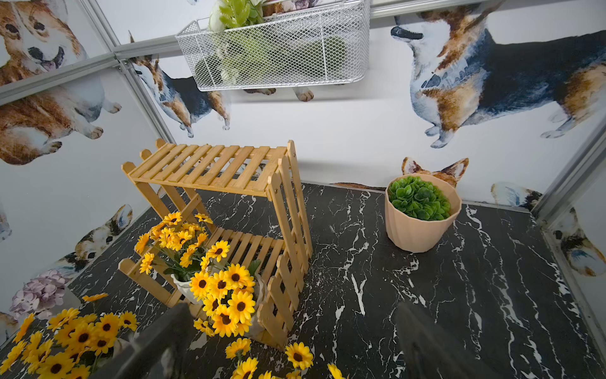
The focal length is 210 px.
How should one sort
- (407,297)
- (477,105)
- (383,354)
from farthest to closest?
(477,105) > (407,297) > (383,354)

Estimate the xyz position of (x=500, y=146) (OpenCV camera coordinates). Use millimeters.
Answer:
(468, -96, 479)

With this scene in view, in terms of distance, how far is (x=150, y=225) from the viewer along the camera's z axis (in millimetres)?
699

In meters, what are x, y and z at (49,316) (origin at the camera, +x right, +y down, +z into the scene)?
(-0.553, 0.263, 0.477)

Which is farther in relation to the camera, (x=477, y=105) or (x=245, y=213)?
(x=245, y=213)

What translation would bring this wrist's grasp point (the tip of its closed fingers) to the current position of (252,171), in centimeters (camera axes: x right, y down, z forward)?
(-6.4, -8.0, 22.3)

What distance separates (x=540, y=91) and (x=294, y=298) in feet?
1.965

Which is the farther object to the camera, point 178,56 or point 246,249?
point 178,56

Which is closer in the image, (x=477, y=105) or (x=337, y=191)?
(x=477, y=105)

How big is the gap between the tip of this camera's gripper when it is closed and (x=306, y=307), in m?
0.385

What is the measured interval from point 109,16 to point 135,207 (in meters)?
0.567

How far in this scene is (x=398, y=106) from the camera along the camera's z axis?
19.86 inches

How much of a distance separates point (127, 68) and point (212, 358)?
838 millimetres

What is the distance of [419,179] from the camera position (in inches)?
18.92

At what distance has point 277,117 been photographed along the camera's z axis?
64.3cm

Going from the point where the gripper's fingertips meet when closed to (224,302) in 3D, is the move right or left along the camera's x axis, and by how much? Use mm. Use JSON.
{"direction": "left", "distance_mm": 105}

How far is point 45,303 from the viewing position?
1.516ft

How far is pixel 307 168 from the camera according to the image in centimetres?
72.0

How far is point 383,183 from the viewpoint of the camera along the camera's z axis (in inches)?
25.50

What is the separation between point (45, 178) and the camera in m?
0.572

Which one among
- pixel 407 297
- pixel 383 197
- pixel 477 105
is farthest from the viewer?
pixel 383 197

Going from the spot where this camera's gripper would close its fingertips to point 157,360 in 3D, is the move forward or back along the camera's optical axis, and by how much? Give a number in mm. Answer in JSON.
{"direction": "back", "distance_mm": 20}

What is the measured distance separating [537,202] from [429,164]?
0.846 feet

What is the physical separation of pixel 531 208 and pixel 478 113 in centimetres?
29.0

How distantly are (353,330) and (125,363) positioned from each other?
0.419m

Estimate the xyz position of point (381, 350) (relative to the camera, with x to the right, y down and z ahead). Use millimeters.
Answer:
(153, 258, 370)

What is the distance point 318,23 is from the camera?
0.355 metres
